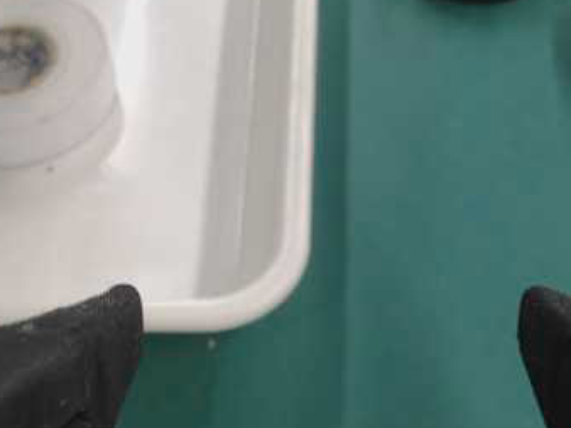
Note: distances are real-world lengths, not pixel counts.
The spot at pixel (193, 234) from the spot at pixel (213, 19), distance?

Approx. 11.2 centimeters.

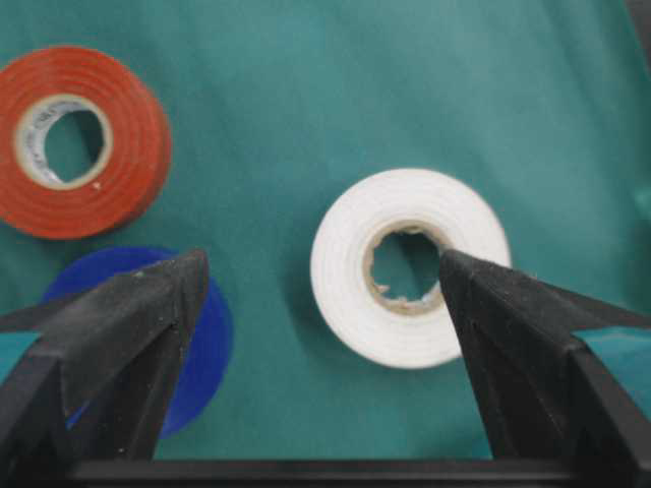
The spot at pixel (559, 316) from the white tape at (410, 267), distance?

Approx. 16.0 centimeters.

